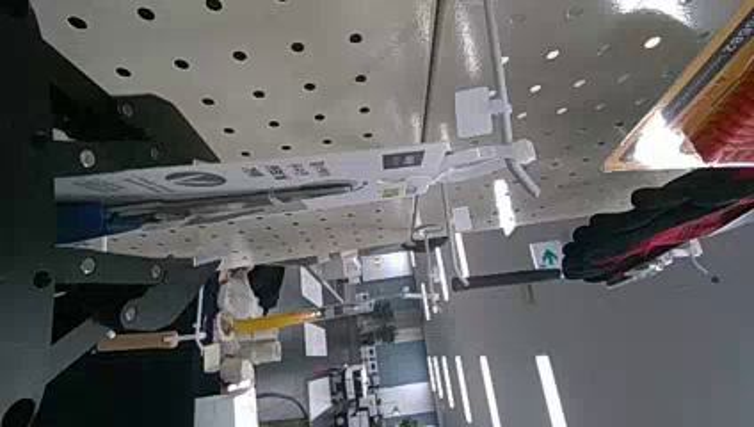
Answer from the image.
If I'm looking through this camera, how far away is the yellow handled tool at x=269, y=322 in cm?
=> 44.0
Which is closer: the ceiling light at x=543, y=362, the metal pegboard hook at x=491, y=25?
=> metal pegboard hook
